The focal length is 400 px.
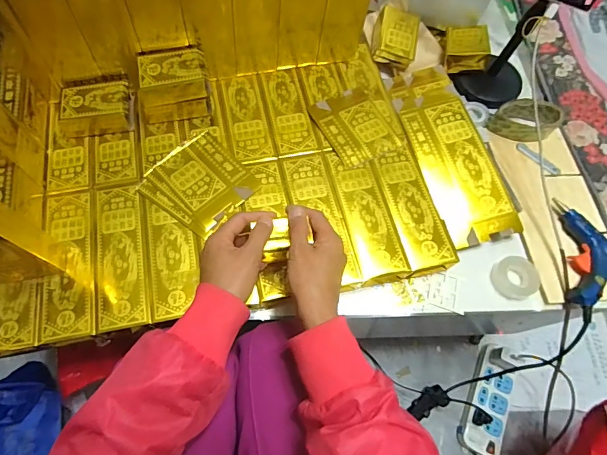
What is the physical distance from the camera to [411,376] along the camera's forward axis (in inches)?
34.39

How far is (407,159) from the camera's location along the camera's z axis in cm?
58.4

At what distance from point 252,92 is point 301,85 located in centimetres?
7.8

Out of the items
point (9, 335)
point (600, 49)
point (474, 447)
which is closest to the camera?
point (9, 335)

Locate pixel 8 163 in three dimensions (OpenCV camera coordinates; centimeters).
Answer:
(-36.3, -7.9, 45.6)

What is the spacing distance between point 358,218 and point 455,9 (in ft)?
1.352

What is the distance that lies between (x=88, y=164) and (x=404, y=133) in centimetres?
46.3

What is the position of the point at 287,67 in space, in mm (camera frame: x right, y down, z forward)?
(-27, -259, 628)

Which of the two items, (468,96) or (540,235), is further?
(468,96)

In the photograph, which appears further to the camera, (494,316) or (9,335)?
(494,316)

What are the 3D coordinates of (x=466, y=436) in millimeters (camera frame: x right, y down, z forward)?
(306, 397, 820)

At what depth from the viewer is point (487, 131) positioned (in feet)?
2.122

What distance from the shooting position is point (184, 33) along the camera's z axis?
519 mm

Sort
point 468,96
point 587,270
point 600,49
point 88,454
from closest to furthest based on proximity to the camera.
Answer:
point 88,454 < point 587,270 < point 468,96 < point 600,49

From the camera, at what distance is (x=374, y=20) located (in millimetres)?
688

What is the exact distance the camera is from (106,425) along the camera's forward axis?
30.4cm

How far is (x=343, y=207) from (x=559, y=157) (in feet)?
1.185

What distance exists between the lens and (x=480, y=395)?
2.770 ft

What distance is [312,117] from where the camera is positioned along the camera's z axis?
0.596 metres

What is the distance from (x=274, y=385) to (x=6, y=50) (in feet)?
1.788

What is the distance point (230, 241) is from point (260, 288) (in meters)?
0.101

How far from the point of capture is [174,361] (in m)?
0.330

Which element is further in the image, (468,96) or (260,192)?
(468,96)
